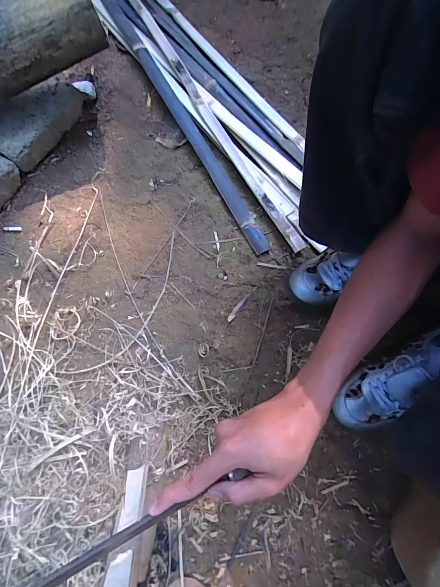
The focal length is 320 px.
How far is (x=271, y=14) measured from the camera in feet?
2.66

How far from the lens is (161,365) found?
23.04 inches

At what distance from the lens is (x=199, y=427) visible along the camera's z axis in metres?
0.57

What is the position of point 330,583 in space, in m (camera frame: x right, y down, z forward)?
(0.171, 0.449, 0.524)

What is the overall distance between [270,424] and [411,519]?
0.35 metres

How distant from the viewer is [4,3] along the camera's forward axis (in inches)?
18.24

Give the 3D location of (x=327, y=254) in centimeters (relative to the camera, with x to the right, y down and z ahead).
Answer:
(20.4, -7.6, 60.7)

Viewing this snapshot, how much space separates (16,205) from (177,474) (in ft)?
2.03

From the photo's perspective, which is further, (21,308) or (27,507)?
(21,308)

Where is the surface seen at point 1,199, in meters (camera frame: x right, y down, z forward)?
(-0.449, -0.195, 0.617)

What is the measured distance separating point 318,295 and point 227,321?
0.572ft

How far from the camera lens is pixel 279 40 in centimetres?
78.3

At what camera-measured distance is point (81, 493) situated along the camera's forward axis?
0.52 metres

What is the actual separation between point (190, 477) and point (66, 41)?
0.68m

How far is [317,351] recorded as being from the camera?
0.35 metres

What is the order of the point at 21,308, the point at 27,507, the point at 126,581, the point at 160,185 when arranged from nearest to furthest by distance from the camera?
the point at 126,581
the point at 27,507
the point at 21,308
the point at 160,185

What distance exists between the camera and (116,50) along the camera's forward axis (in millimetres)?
731

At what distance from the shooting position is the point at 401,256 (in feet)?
1.12

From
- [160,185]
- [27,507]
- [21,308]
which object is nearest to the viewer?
[27,507]

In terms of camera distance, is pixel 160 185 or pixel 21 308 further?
pixel 160 185

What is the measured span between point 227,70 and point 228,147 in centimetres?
23.0

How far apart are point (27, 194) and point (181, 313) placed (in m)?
0.42

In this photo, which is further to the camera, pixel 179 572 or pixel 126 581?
pixel 179 572
